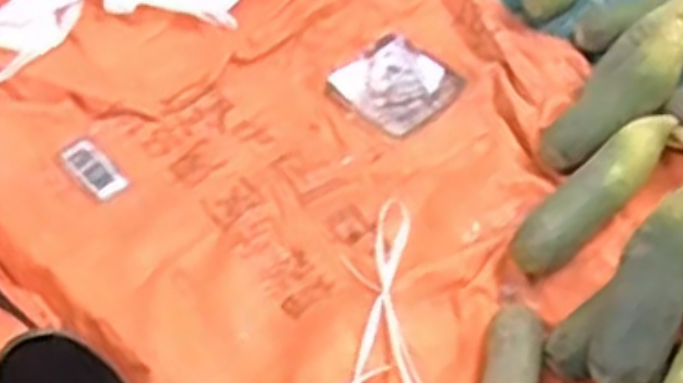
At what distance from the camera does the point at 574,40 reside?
1.166 m

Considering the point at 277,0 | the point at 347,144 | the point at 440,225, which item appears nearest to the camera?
the point at 440,225

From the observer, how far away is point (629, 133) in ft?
3.281

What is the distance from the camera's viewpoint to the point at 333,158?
1.088m

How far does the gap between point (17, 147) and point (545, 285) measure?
53.6 cm

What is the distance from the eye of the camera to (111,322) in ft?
3.076

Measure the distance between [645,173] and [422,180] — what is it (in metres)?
0.211

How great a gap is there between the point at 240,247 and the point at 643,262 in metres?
0.369

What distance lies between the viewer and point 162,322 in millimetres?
937

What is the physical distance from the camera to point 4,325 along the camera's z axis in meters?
0.919

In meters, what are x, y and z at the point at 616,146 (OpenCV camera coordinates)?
(0.251, -0.042, 0.987)

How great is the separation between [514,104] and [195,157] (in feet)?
1.058

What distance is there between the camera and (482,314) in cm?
93.6

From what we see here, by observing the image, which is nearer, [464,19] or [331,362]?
[331,362]

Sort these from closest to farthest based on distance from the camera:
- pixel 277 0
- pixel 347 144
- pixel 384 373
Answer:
pixel 384 373, pixel 347 144, pixel 277 0

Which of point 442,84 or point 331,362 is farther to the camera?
point 442,84

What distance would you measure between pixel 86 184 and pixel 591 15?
547mm

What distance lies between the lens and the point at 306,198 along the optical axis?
1040mm

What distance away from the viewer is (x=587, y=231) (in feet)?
3.159

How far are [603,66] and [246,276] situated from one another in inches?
16.68

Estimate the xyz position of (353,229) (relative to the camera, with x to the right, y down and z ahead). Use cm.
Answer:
(1.1, 3.6, 102.5)

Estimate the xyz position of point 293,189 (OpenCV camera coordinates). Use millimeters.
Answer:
(-44, -1, 1043)

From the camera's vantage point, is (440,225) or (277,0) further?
(277,0)
